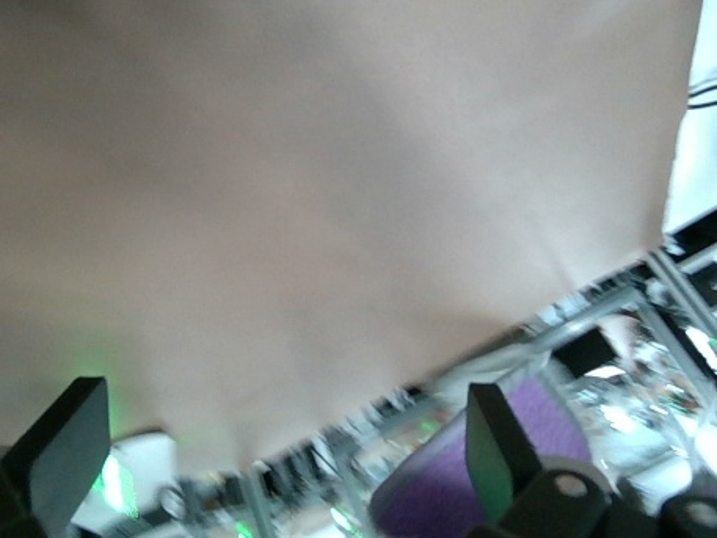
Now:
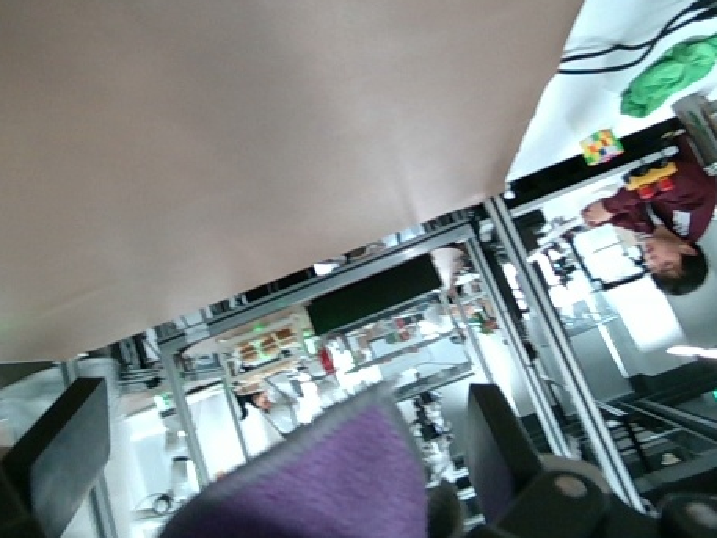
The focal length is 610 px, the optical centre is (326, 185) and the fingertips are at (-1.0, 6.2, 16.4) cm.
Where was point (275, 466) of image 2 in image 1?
[458, 436]
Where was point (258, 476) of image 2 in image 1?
[445, 445]
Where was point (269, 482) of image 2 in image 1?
[452, 452]
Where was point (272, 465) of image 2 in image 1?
[456, 434]
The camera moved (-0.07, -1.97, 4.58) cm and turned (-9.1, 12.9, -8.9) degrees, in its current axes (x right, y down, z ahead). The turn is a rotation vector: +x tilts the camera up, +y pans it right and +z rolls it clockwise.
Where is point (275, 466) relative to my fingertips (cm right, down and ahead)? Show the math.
Same point in image 1: (458, 436)
Lens distortion: small
Corrected for the turn = (458, 436) rotated by (9.1, -12.9, 8.9) degrees = (286, 332)
Parallax in y = 332 - 466 = -134 px
Pixels from centre = 332 - 185 = 147 px
Depth = (focal length * move down - pixels from centre * move ahead) / parallax = (610 * (-1.97) - 147 * 4.58) / (-134) = (-1201.7 - 673.26) / (-134) = -1874.96 / (-134) = 14.0 cm
Right of the camera = (x - centre x) * depth / focal length = (275 - 326) * 14.0 / 610 = -1.2 cm
Down from the camera = (y - centre y) * depth / focal length = (466 - 185) * 14.0 / 610 = 6.4 cm
From the fingertips = (right, down, depth) - fingertips = (-1.2, 6.4, 14.0) - (-1.0, 6.2, 16.4) = (-0.2, 0.2, -2.4) cm
Between the fingers? yes
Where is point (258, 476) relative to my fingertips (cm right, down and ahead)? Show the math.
Same point in image 1: (445, 445)
Lens distortion: small
Corrected for the turn = (445, 445) rotated by (9.1, -12.9, 8.9) degrees = (272, 339)
Parallax in y = 339 - 476 = -137 px
Pixels from centre = 339 - 185 = 154 px
Depth = (focal length * move down - pixels from centre * move ahead) / parallax = (610 * (-1.97) - 154 * 4.58) / (-137) = (-1201.7 - 705.32) / (-137) = -1907.02 / (-137) = 13.9 cm
Right of the camera = (x - centre x) * depth / focal length = (258 - 326) * 13.9 / 610 = -1.5 cm
Down from the camera = (y - centre y) * depth / focal length = (476 - 185) * 13.9 / 610 = 6.6 cm
From the fingertips = (right, down, depth) - fingertips = (-1.5, 6.6, 13.9) - (-1.0, 6.2, 16.4) = (-0.5, 0.4, -2.5) cm
Between the fingers? maybe
